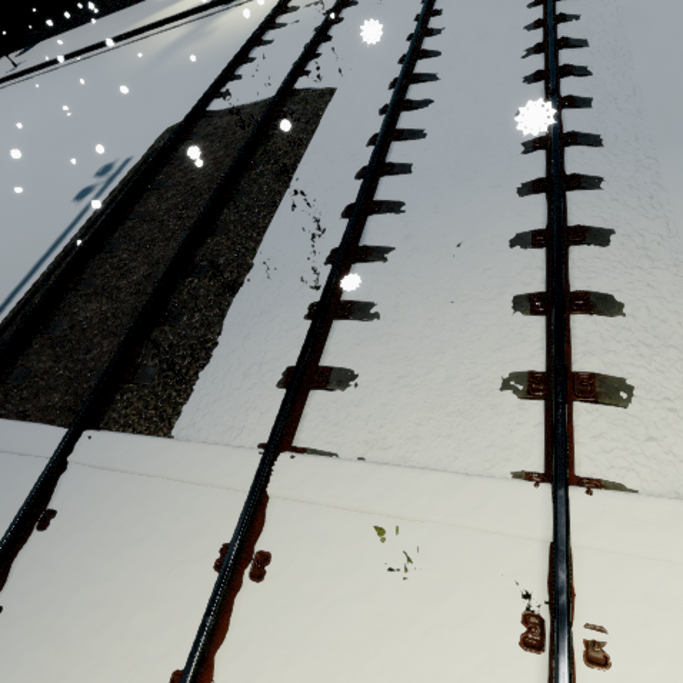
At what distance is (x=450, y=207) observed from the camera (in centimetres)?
504

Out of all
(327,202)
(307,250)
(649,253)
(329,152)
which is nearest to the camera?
(649,253)

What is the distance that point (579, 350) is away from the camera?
11.4ft

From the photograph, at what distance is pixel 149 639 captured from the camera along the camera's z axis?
3.13 m

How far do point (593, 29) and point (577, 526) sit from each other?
278 inches

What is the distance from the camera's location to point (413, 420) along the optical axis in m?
3.57

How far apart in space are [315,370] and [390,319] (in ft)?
2.85

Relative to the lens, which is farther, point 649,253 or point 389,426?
point 649,253

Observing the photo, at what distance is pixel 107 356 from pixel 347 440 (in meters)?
3.40

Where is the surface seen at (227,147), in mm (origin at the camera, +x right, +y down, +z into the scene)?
(-2010, -3424, 8220)

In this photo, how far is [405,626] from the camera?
268cm

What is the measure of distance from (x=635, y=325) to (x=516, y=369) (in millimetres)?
974

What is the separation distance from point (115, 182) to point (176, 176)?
1.98 meters

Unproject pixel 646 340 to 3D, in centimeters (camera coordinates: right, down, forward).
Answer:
(230, 0, 342)

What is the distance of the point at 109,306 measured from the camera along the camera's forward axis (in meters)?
6.17

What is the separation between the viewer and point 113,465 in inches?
165

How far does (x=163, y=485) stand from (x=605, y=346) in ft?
12.3

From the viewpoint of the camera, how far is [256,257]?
19.3ft

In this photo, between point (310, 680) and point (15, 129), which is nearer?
point (310, 680)

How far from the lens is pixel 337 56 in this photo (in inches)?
365

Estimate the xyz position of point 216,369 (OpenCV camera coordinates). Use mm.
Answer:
(-1302, 298, 4781)

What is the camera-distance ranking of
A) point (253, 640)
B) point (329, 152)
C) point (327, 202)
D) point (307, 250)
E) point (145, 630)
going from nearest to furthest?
point (253, 640), point (145, 630), point (307, 250), point (327, 202), point (329, 152)

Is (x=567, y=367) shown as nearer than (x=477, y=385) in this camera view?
Yes
